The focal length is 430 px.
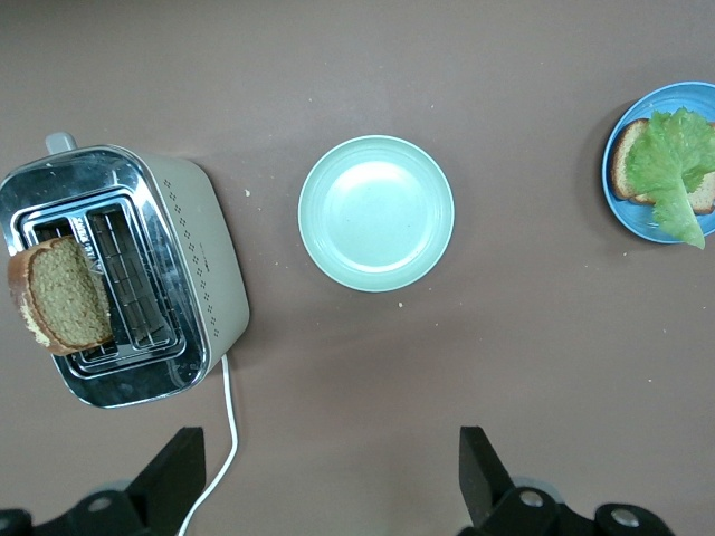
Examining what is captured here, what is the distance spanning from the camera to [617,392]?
0.618 metres

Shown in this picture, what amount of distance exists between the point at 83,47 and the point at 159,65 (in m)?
0.095

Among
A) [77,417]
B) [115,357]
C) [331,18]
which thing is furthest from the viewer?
[77,417]

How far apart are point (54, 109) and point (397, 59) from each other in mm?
441

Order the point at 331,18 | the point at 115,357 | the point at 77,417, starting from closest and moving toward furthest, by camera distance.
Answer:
the point at 115,357
the point at 331,18
the point at 77,417

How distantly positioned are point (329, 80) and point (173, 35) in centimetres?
20.0

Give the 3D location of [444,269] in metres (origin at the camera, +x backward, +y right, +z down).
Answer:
(-0.587, 0.112, -0.004)

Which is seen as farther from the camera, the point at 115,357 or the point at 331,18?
the point at 331,18

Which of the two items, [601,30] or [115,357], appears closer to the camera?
[115,357]

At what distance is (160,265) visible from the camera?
40.2 cm

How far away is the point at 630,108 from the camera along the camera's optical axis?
535mm

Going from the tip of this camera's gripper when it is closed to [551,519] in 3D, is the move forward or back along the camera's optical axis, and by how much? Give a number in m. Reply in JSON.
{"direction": "back", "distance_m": 0.068}

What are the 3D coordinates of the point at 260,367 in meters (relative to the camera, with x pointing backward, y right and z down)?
(-0.610, -0.141, 0.134)

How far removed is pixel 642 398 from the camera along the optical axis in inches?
24.40

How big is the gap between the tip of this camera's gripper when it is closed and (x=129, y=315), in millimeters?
332

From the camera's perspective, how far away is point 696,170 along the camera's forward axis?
0.526 m

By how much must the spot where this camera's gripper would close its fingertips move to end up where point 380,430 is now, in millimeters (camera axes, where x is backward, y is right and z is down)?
(-463, 38, 167)

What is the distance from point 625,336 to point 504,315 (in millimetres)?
176

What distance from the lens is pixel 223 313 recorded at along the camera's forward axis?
48.3 centimetres

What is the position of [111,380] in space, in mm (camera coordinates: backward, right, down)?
(-422, -246, 106)

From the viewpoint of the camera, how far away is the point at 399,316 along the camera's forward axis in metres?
0.597

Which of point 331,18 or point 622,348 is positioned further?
point 622,348

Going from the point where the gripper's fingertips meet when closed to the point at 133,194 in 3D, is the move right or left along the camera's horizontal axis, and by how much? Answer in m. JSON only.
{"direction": "left", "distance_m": 0.196}

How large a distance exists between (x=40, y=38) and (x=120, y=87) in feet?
0.353

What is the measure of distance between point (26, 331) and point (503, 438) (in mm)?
696

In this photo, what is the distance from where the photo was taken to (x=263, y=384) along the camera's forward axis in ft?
2.016

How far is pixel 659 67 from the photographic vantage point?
54.3cm
